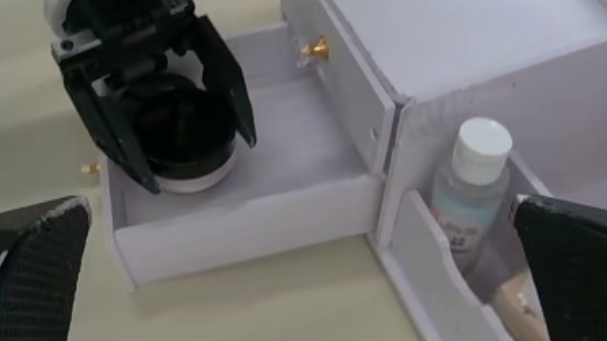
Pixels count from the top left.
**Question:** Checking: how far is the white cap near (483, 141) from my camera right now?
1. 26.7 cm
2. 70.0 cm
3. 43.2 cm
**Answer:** 1

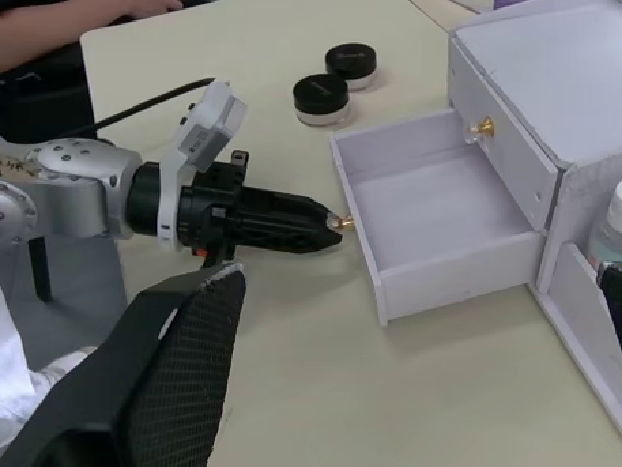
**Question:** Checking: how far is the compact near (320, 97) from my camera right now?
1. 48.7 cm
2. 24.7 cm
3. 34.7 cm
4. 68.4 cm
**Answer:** 1

